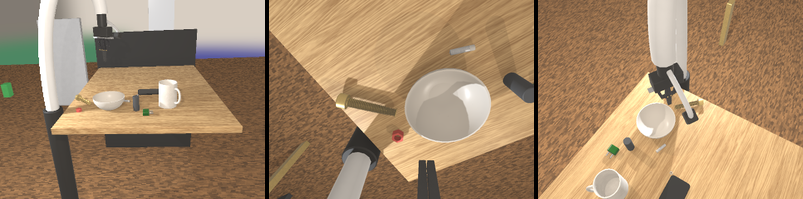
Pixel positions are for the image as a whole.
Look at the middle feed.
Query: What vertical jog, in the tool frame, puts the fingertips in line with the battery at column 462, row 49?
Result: Up: 2.1 in.
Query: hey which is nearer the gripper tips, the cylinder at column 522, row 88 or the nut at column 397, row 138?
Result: The cylinder.
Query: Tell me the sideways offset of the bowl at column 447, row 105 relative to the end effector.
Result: Right: 2.3 in.
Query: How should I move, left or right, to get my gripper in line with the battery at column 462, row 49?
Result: Right.
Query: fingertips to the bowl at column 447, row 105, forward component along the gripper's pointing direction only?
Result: About 8.1 in.
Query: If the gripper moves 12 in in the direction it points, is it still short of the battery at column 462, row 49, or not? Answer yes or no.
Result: No.
